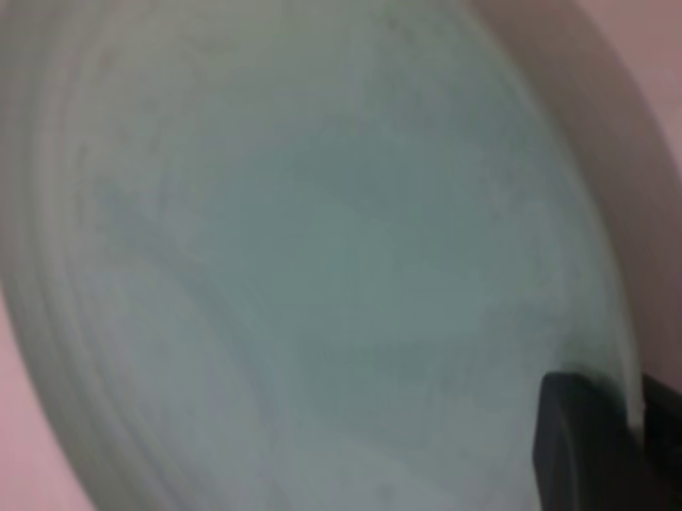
distance camera point (680, 484)
a) 0.11 m
b) 0.15 m
a)
Compute the depth of point (553, 429) in camera coordinates.
a) 0.21 m
b) 0.11 m
b)
which of point (600, 488) and point (624, 16) does the camera see from farther away
a) point (600, 488)
b) point (624, 16)
b)
What is the direct line distance between point (553, 429) and point (680, 484)?
a) 0.01 m
b) 0.02 m
b)
Distance of point (633, 466) from the lens?
a) 0.05 m
b) 0.09 m
b)
Work out whether point (635, 411) or point (568, 467) is the more distant one.
a) point (635, 411)
b) point (568, 467)
a)
